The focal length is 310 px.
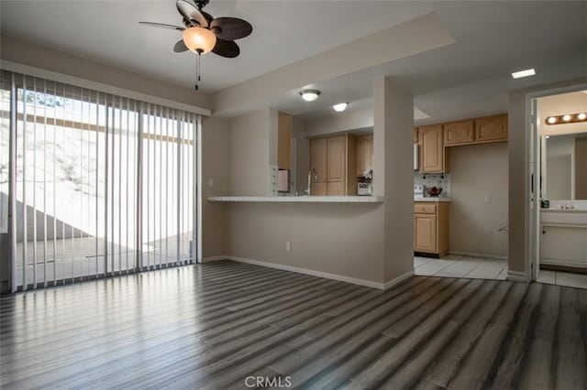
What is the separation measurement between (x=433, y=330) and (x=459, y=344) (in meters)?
0.25

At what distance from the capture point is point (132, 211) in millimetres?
4117

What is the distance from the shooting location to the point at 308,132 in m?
6.61

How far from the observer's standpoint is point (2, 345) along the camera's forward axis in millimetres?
2074

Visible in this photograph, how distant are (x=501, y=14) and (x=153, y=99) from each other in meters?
3.98

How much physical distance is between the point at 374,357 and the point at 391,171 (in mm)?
2184

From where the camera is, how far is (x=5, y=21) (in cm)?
295

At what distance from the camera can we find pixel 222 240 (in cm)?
527

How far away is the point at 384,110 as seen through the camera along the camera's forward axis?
348 cm

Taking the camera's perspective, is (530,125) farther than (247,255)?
No

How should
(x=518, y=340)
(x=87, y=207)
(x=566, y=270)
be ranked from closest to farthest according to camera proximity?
(x=518, y=340)
(x=87, y=207)
(x=566, y=270)

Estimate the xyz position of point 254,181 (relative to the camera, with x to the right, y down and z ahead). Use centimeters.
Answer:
(-61, -21, 490)

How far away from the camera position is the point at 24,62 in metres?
3.30

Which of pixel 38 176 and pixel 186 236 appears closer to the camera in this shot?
pixel 38 176

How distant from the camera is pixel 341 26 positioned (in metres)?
2.99

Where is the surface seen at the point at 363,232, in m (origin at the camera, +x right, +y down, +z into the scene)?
(0.81, 0.44, 3.61)

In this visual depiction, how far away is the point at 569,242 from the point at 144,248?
586 cm

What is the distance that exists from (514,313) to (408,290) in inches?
37.5

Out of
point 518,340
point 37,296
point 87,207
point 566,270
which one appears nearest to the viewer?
point 518,340

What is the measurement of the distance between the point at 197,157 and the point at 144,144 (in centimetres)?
84

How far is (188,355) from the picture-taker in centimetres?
195

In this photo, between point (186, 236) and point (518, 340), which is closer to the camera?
point (518, 340)

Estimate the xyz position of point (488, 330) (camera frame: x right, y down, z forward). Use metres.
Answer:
(1.48, 1.03, 2.37)
